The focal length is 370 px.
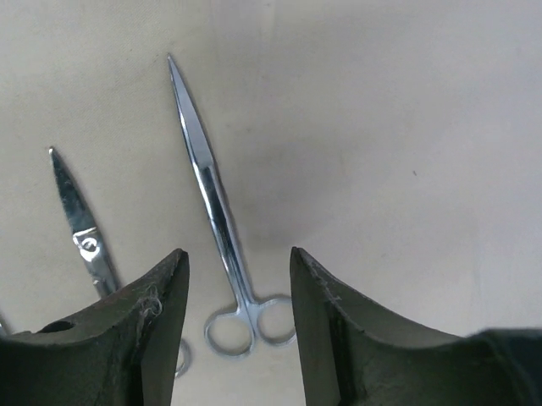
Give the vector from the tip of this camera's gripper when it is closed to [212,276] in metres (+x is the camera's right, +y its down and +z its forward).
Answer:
(-0.018, 0.017, 0.041)

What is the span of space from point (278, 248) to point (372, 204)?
0.056m

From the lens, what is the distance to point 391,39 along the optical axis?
0.178 meters

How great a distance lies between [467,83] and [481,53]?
0.051 ft

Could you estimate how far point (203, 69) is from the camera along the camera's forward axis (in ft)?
0.526

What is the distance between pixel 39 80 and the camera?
145 mm

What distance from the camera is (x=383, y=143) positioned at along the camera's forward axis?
192 millimetres

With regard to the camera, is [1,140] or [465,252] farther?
[465,252]

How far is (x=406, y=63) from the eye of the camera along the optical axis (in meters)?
0.184

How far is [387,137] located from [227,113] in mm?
84

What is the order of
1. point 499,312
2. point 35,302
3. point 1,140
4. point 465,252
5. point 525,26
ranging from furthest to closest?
point 499,312, point 465,252, point 525,26, point 35,302, point 1,140

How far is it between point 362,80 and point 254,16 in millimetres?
60

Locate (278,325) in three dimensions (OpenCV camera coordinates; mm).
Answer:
(4, 70, 208)

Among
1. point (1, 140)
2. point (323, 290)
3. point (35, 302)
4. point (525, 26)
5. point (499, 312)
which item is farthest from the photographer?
point (499, 312)

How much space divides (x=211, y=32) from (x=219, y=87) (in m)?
0.023

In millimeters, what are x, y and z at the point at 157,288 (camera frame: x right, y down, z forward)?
(-31, 23, 97)

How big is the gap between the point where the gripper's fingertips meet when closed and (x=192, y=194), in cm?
4.4

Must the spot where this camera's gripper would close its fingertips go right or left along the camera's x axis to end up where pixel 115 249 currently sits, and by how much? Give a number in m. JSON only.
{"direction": "left", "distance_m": 0.062}

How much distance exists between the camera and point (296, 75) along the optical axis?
0.563 feet

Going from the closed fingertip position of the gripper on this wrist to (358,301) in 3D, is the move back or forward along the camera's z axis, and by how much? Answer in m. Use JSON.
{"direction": "back", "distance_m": 0.055}

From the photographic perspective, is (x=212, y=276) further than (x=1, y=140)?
Yes

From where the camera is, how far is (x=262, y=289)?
199mm

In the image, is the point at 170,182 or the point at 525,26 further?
the point at 525,26

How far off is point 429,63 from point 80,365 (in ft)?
0.645

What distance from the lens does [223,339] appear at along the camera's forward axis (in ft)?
0.661

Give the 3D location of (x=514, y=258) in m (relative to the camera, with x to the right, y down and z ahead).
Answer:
(0.154, 0.035, 0.238)

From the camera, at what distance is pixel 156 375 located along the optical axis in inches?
3.54
